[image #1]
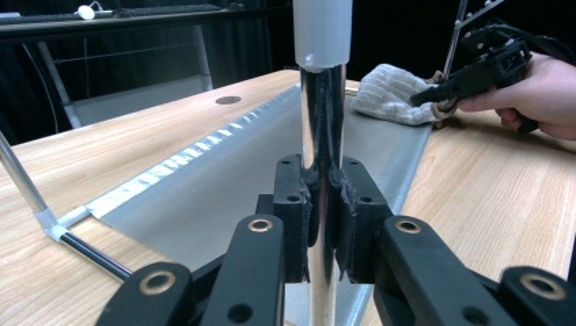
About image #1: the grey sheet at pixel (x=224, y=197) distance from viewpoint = 29.9 cm
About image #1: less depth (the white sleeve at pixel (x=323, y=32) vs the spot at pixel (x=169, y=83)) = the white sleeve at pixel (x=323, y=32)
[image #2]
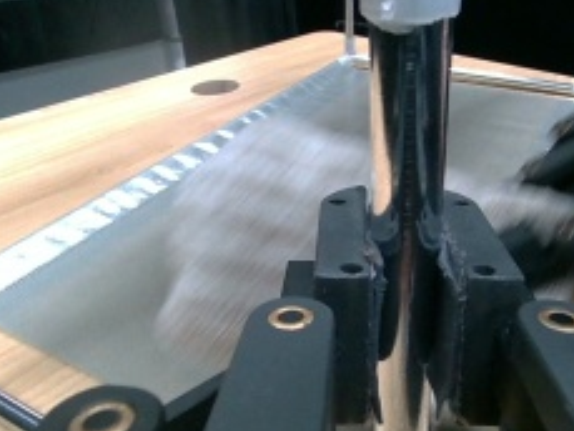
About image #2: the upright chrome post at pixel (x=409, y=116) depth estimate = 8.1 cm
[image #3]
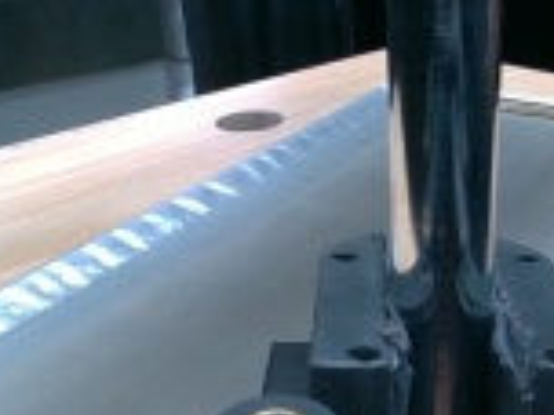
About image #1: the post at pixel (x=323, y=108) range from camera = 8.2 cm
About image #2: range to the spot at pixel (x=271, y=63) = 63.9 cm
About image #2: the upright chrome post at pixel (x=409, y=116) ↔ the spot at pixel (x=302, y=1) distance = 154.1 cm
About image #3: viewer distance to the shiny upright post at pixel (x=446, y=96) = 8.1 cm
